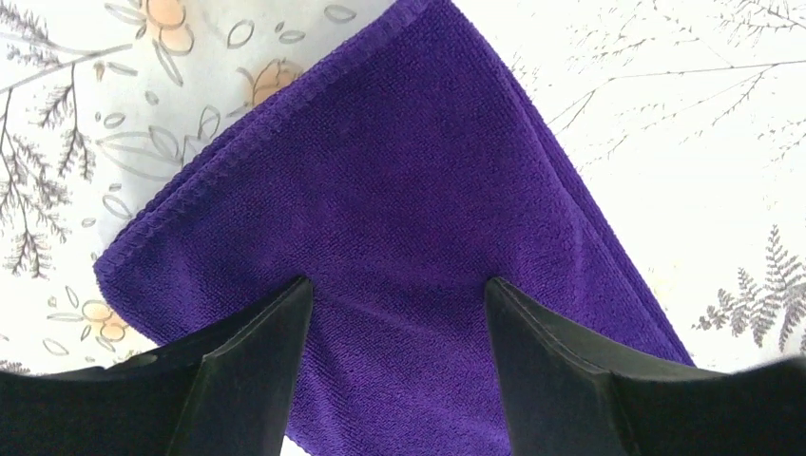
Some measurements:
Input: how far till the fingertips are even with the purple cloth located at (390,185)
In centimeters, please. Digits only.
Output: 2.3
